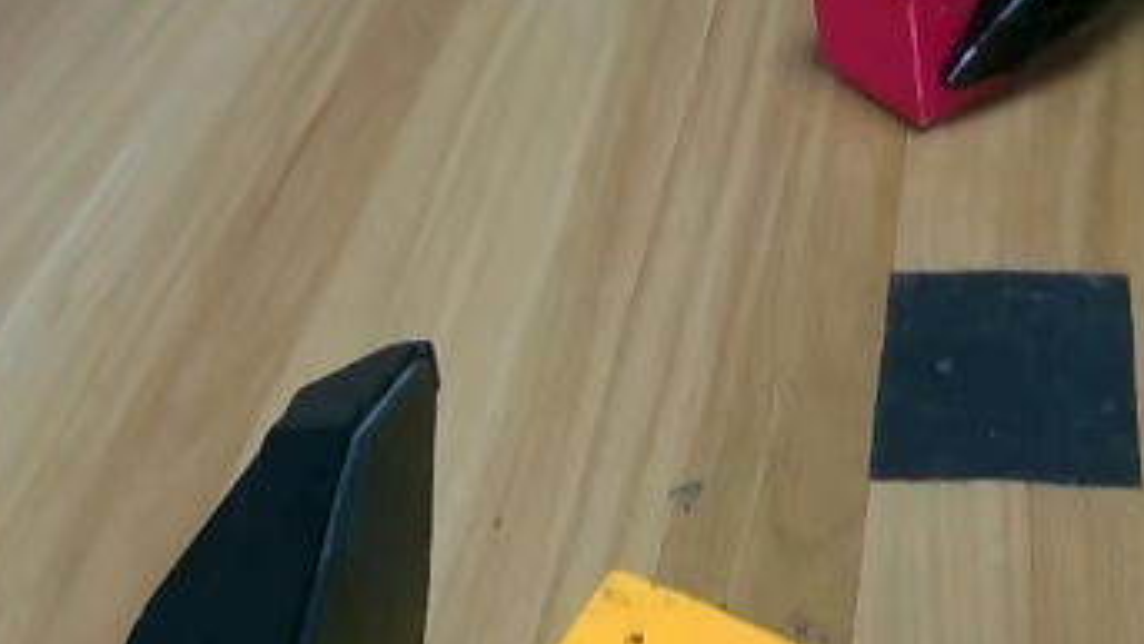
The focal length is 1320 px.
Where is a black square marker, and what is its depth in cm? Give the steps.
Pixel: (1005, 385)
Endpoints: (882, 380), (1132, 380)
Size in the image = 1132 - 882 = 250 px
True size: about 4.8 cm
Distance = focal length * true size / size in the image = 1320 * 4.8 / 250 = 25.3 cm
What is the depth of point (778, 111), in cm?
33.6
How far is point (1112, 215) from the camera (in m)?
0.287
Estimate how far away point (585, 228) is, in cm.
32.0
